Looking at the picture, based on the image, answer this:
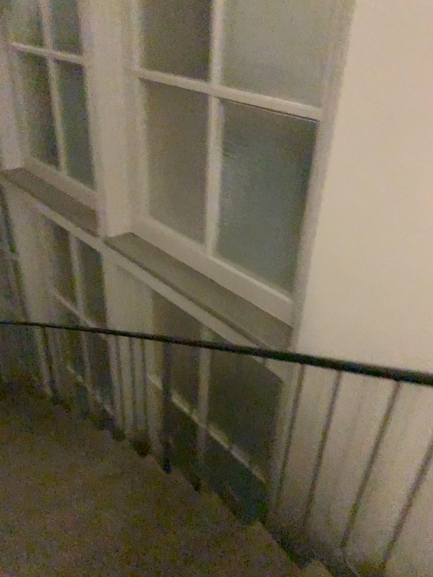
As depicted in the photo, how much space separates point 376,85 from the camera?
1369 mm

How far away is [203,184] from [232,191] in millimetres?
235

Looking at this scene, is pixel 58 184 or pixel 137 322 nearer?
pixel 137 322

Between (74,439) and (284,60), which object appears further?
(74,439)

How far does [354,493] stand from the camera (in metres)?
1.96

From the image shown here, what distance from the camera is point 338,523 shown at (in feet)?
6.63

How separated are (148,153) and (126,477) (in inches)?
73.7

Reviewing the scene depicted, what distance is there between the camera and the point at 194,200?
2637 millimetres

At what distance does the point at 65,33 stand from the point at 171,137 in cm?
118

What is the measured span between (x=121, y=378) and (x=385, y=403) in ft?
8.07

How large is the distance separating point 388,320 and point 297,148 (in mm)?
789

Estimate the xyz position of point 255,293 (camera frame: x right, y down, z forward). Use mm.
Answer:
(196, 54, 2395)

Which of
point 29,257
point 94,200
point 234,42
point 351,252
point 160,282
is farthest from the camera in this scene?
point 29,257

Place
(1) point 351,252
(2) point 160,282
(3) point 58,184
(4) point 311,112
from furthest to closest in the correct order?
(3) point 58,184 → (2) point 160,282 → (4) point 311,112 → (1) point 351,252

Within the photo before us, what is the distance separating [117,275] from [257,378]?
1593mm

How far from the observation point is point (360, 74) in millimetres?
1399

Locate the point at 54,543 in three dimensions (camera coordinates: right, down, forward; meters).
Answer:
(-0.76, 1.24, 2.27)

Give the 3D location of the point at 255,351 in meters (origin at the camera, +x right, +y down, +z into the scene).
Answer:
(0.17, 0.31, 2.11)

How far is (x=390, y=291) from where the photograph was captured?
1543mm

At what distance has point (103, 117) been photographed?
107 inches

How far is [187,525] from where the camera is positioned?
2.15 meters

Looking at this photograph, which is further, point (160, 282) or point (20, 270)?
point (20, 270)

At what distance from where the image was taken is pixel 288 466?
89.0 inches
